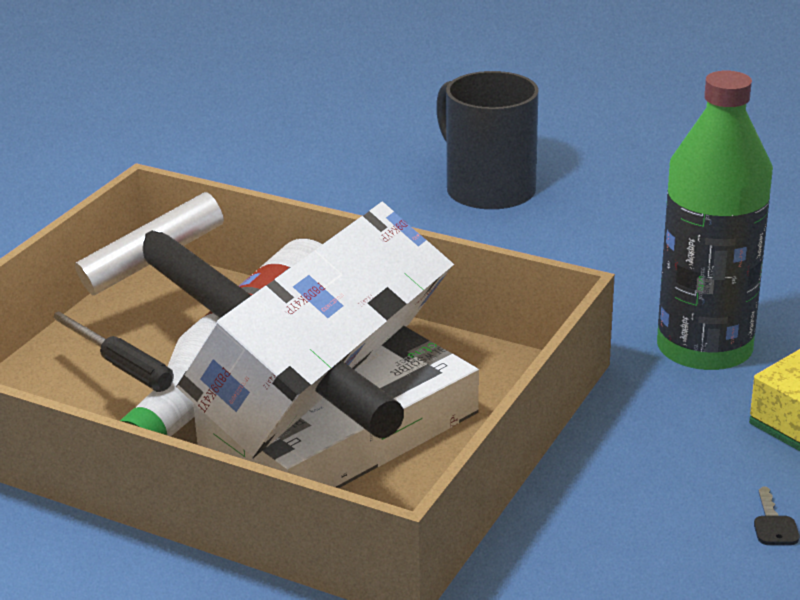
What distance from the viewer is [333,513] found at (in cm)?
94.9

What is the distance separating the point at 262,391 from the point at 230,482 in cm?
5.9

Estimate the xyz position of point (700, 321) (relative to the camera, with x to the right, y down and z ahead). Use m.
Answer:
(0.209, 0.015, 1.158)

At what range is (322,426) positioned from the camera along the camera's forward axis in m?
1.06

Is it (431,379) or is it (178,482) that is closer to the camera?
(178,482)

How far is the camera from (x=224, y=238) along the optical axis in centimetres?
129.1

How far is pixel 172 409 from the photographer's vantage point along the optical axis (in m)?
1.07

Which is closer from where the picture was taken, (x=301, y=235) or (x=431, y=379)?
(x=431, y=379)

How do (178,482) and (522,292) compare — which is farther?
(522,292)

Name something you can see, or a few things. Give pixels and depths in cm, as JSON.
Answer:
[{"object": "key", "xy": [774, 524], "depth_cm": 102.5}, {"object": "hammer", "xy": [223, 297], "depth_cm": 111.0}]

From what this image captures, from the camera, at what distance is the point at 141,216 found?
1.32 metres

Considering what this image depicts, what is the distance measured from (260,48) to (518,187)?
42.4 cm

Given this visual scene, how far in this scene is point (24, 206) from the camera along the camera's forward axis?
140.9 cm

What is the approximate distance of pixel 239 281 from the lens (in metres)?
1.29

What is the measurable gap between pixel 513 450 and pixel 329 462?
0.12 metres

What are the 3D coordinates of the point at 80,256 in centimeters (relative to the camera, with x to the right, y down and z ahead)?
(-24.1, -3.3, 125.6)

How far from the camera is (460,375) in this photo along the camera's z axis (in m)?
1.11

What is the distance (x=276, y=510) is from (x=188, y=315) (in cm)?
31.2
